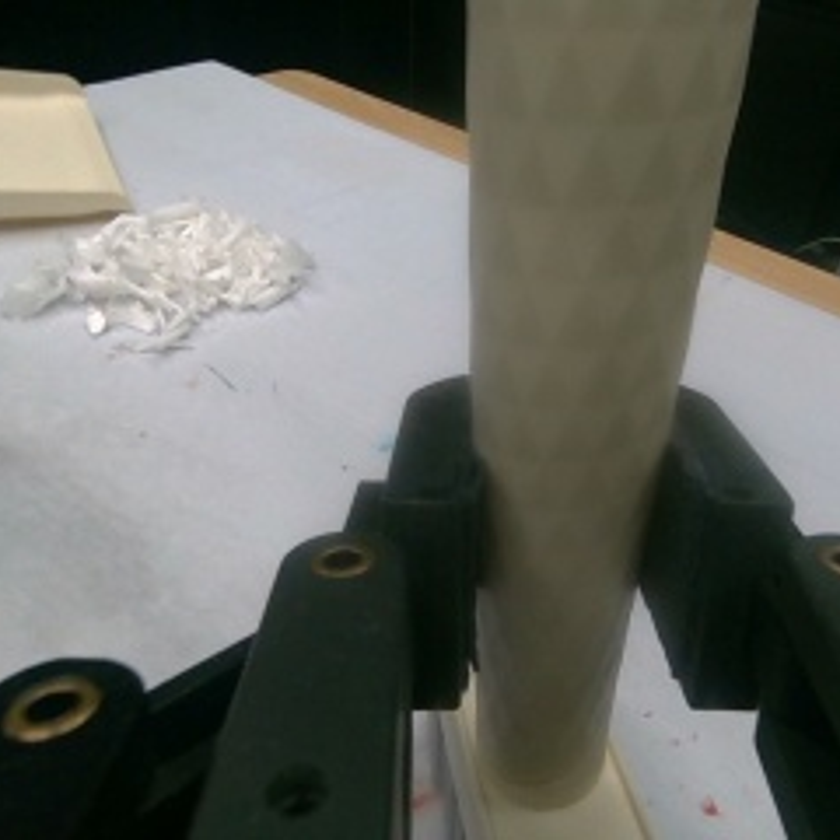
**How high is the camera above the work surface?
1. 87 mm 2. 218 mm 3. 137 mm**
2. 218 mm

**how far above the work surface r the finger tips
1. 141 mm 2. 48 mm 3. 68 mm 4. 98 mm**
1. 141 mm

